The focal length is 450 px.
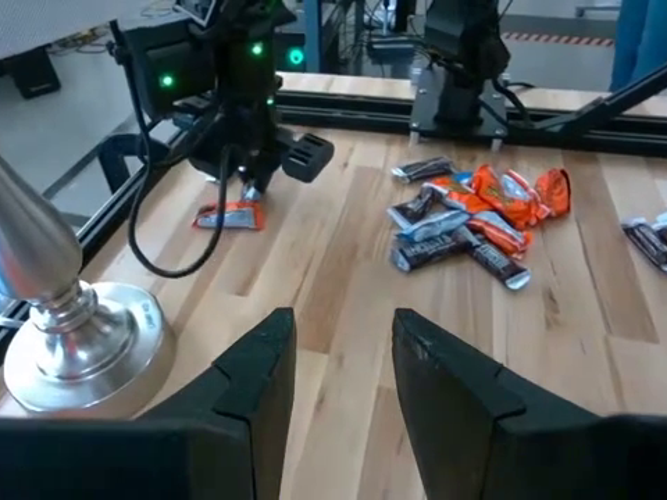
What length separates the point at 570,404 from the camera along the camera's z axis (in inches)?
2.54

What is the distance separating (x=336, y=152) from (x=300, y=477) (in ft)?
1.391

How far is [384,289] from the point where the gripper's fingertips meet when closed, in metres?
0.328

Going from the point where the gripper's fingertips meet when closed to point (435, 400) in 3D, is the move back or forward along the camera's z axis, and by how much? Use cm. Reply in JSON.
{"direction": "back", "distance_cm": 3.1}

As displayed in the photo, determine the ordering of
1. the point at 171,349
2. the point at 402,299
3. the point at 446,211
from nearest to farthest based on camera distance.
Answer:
the point at 171,349 → the point at 402,299 → the point at 446,211

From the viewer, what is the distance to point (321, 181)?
56.7 cm

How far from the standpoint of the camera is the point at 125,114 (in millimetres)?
2674

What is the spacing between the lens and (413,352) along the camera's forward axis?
0.290 ft

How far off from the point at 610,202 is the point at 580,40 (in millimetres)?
3406

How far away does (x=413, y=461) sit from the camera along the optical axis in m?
0.317

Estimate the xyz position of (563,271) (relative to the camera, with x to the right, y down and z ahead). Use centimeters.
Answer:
(22.2, 2.1, 44.8)

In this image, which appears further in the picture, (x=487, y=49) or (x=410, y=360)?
(x=487, y=49)

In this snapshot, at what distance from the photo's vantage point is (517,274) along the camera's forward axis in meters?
0.434

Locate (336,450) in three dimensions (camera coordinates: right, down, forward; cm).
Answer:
(0.2, 14.4, 32.2)

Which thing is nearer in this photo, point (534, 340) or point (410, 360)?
point (410, 360)

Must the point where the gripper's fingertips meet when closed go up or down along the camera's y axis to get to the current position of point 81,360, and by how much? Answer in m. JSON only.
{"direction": "down", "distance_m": 0.063}

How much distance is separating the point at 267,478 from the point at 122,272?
43.8 centimetres

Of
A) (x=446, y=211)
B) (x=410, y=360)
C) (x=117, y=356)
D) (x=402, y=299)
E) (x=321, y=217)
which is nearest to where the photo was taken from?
(x=410, y=360)

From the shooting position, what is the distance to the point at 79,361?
1.068 feet

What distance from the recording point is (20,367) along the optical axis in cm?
32.8

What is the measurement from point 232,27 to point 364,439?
1.105 ft

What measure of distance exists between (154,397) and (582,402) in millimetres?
333

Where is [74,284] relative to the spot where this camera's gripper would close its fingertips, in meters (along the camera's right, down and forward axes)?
(-0.188, 0.004, 0.198)

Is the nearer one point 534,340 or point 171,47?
point 171,47

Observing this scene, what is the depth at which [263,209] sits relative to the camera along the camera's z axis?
20.82 inches

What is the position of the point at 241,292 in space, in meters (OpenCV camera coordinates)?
(-0.090, 0.041, 0.435)

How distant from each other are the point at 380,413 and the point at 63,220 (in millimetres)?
264
